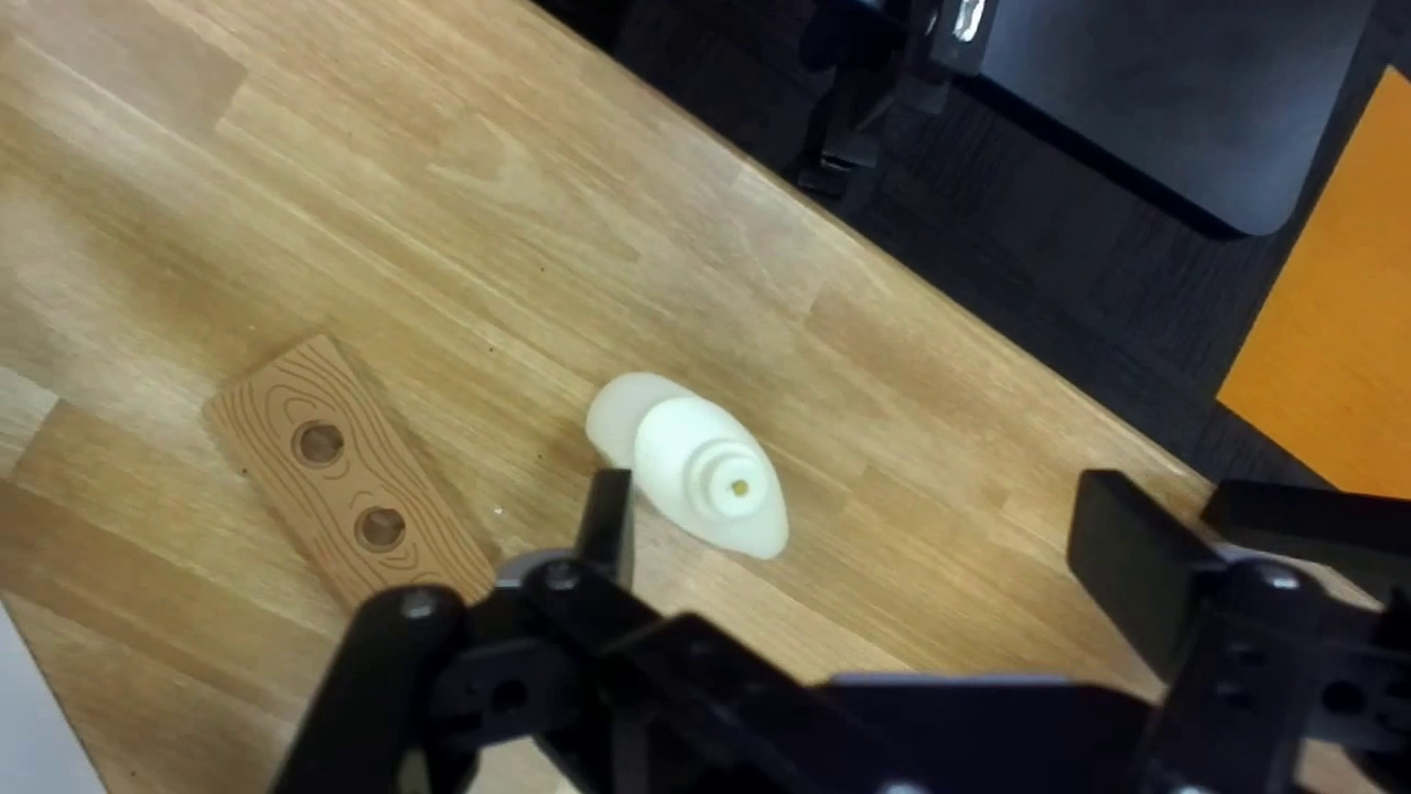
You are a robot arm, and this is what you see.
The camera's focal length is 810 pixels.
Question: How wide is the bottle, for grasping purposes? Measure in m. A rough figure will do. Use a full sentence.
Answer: For the bottle, the width is 0.03 m.

